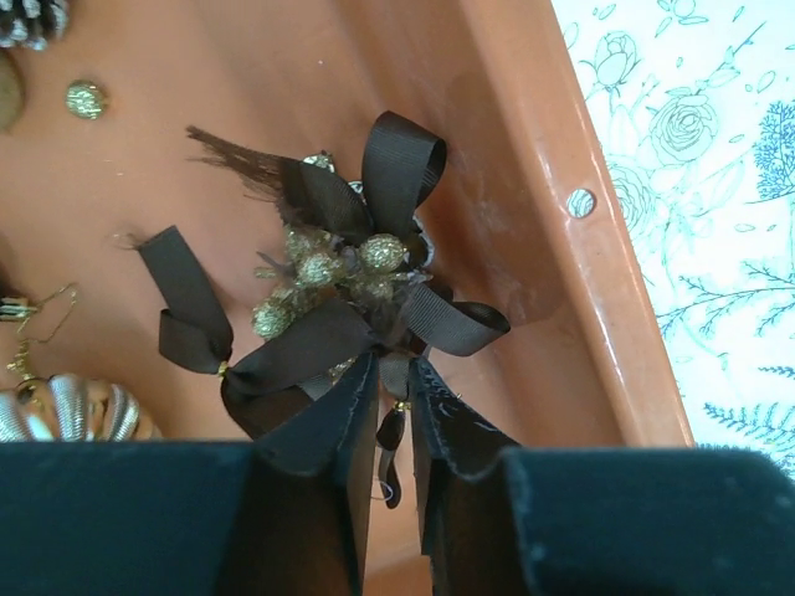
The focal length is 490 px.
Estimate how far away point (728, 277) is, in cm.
20.9
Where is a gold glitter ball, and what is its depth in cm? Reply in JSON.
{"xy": [87, 99], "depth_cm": 18.0}
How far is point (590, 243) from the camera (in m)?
0.100
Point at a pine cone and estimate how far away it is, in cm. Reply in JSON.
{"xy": [31, 24], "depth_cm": 16.5}
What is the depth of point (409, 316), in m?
0.151
